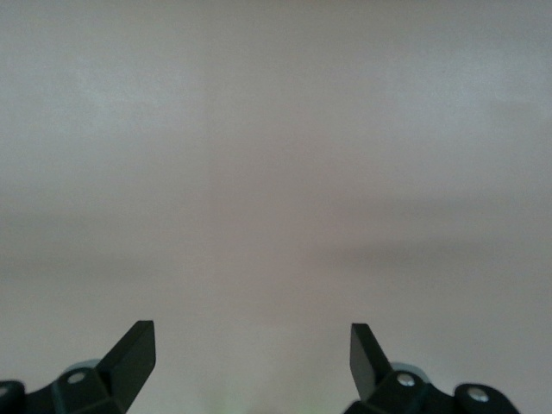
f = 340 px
<question>Please verify whether the lens is less than 90 mm from the spot at column 132, row 392.
1. No 2. Yes</question>
<answer>1</answer>
<question>Please verify whether the lens is less than 800 mm from the spot at column 498, row 212.
1. Yes 2. No</question>
<answer>1</answer>
<question>is the spot at column 142, row 109 further away than 400 mm from cam
1. Yes 2. No</question>
<answer>1</answer>
